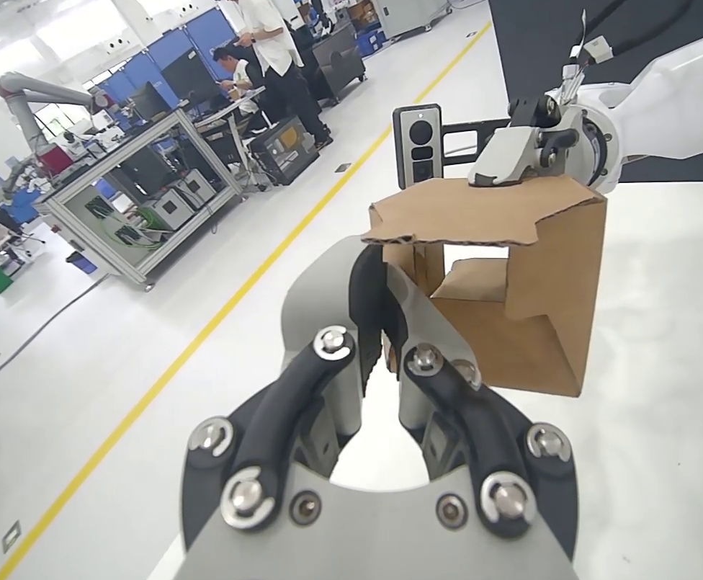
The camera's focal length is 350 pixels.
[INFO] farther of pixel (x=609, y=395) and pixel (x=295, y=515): Pixel (x=609, y=395).
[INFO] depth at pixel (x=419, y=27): 5009 mm.
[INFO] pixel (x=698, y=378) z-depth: 302 mm.
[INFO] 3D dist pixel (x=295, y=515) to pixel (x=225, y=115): 3418 mm.
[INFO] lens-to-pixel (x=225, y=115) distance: 2918 mm.
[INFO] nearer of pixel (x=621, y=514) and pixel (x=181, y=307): Pixel (x=621, y=514).
